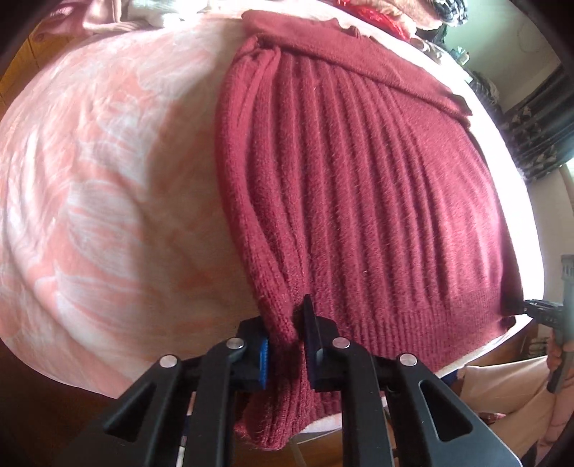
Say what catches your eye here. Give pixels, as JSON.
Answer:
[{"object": "dark red ribbed knit sweater", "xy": [358, 201]}, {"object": "pink-and-white patterned blanket", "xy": [107, 186]}]

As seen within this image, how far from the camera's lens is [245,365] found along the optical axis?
72 mm

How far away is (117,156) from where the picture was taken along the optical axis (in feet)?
0.584

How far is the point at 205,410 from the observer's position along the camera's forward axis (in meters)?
0.046

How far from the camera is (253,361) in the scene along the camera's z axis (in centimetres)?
7.4

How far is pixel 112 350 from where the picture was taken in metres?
0.142

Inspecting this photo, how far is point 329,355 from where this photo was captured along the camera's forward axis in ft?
0.250
